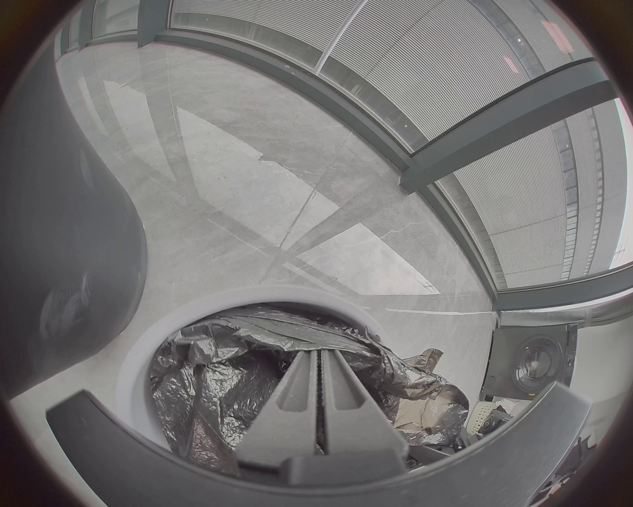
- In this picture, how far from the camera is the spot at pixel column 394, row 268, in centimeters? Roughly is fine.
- Its depth is about 50 cm.
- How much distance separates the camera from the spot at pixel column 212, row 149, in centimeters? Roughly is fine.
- The camera is 32 cm from the spot at pixel column 212, row 149.
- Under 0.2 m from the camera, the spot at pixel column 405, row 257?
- No.
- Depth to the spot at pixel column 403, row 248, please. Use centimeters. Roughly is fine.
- Maybe 53 cm.
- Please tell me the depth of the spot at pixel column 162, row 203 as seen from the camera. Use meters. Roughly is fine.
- Approximately 0.26 m.
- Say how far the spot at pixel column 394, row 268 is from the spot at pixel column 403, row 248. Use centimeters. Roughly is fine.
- About 9 cm apart.
